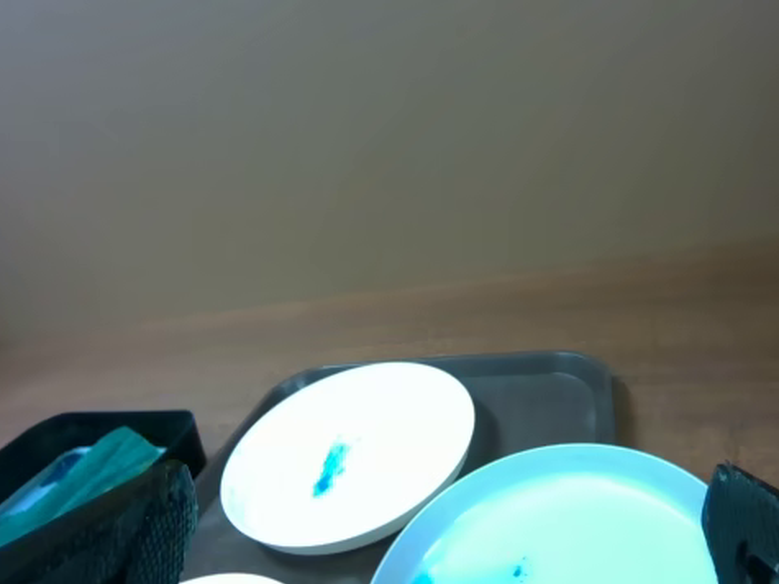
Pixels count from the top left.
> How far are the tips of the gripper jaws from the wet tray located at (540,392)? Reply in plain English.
The distance separating the wet tray from the fingertips is 13.0 inches.
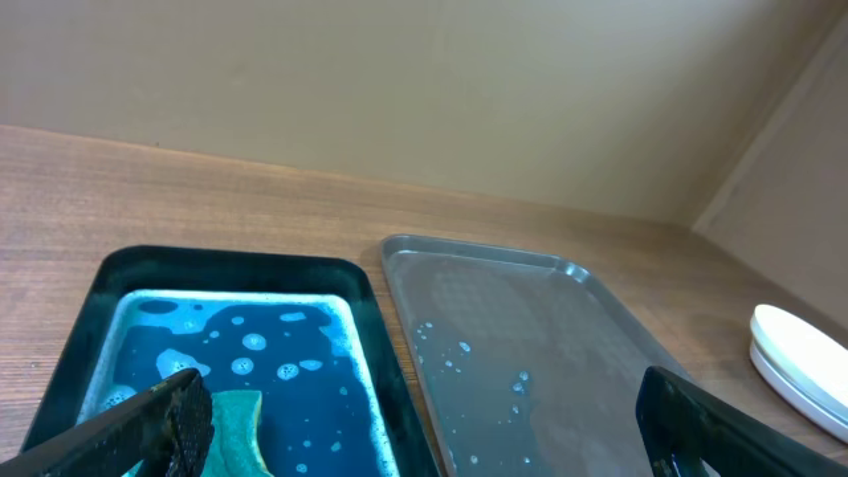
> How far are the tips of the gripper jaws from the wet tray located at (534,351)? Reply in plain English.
The distance separating the wet tray located at (534,351) from the fingertips is 13.3 inches.
